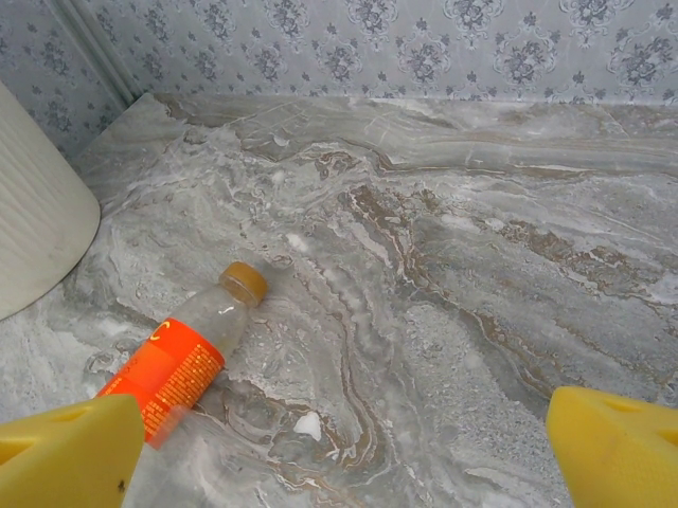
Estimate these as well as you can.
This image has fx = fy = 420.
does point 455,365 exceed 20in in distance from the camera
no
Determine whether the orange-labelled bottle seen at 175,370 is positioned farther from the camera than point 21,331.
no
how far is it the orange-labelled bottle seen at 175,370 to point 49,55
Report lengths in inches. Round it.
approximately 25in
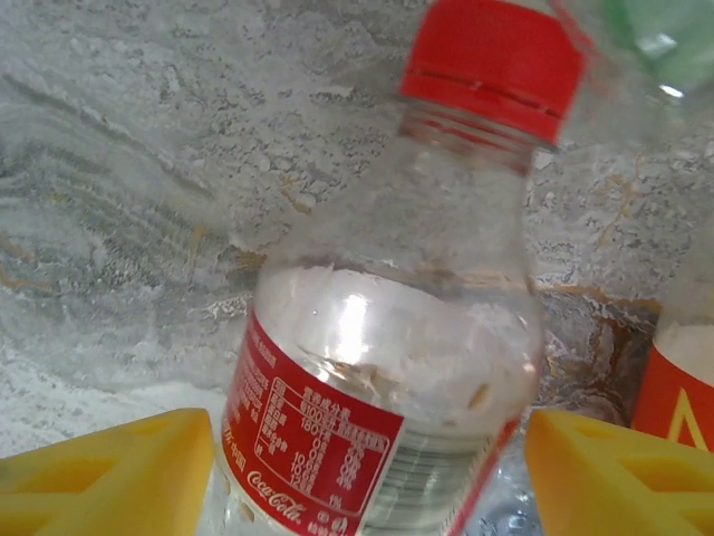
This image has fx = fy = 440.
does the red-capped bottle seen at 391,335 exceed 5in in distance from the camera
no
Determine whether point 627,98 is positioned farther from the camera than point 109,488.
yes
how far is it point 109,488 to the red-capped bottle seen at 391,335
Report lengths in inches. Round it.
approximately 2in
